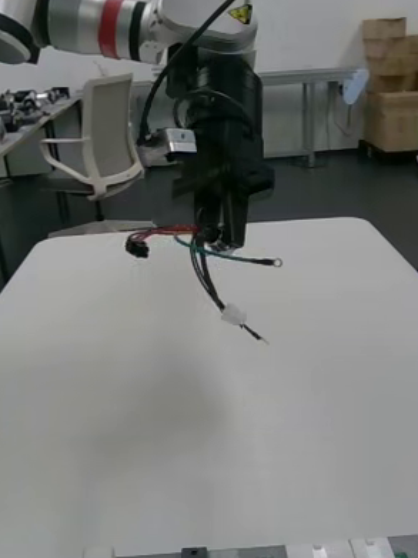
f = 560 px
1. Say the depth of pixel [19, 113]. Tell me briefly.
The distance between the lens and pixel [19, 113] is 344 cm.
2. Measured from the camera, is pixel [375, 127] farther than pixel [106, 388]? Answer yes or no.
yes
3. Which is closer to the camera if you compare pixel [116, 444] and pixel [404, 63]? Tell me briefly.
Between pixel [116, 444] and pixel [404, 63], the lens is nearest to pixel [116, 444].
